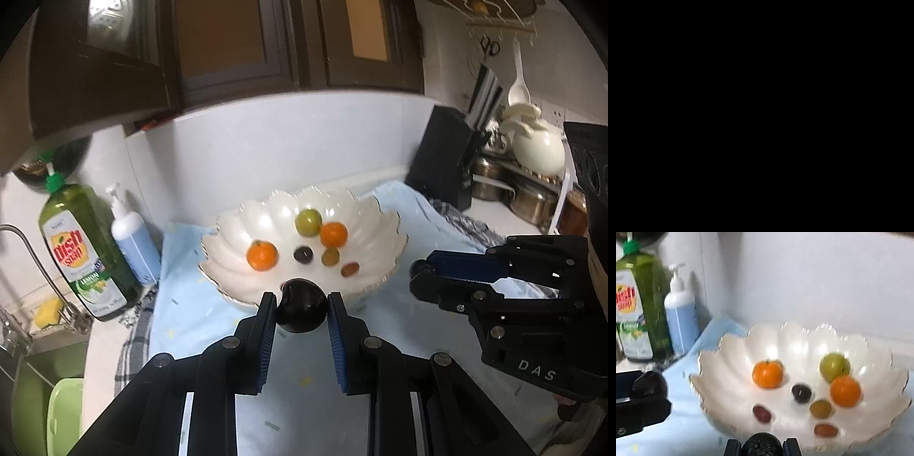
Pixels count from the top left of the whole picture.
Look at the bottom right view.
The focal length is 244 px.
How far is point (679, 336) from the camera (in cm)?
45.3
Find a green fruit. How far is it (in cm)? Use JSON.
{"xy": [834, 365], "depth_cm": 35.7}
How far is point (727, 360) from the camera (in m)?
0.381
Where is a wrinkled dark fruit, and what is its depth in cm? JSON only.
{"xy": [762, 452], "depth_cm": 11.8}
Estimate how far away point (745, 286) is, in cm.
43.8
